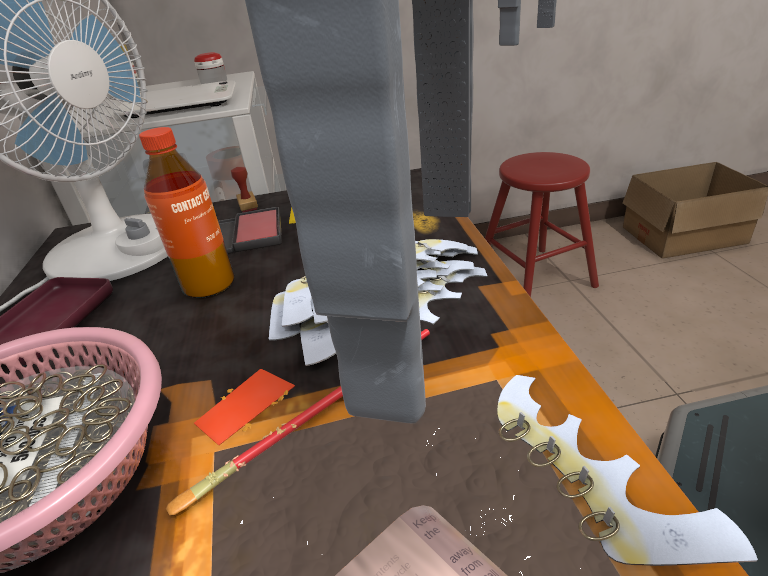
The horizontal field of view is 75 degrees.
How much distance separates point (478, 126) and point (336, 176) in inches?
76.50

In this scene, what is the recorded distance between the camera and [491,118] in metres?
1.908

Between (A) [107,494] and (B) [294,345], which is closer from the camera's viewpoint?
(A) [107,494]

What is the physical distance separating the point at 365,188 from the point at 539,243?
2.051 meters

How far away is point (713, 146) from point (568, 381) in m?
2.216

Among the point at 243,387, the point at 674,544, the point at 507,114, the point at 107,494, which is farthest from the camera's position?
the point at 507,114

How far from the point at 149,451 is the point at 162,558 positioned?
0.111 meters

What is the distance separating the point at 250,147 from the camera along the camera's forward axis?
3.185 feet

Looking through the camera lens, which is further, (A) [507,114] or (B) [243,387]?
(A) [507,114]

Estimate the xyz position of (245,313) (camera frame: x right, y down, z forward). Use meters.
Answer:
(-0.173, 0.032, 0.624)

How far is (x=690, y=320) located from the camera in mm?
1635

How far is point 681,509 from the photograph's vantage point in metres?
0.364

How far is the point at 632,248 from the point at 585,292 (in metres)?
0.392

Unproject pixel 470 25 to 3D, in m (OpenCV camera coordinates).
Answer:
(0.037, -0.113, 0.214)

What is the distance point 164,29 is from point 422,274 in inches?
55.67

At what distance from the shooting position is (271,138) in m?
1.793

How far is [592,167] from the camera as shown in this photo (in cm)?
210.6

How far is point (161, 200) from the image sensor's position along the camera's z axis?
580 mm

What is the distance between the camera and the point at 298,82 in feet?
0.311

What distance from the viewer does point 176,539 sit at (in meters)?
0.383

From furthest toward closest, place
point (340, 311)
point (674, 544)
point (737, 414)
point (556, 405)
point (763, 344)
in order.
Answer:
point (763, 344) → point (737, 414) → point (556, 405) → point (674, 544) → point (340, 311)

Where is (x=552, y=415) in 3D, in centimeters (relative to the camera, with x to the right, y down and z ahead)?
(15.1, 11.4, 44.6)
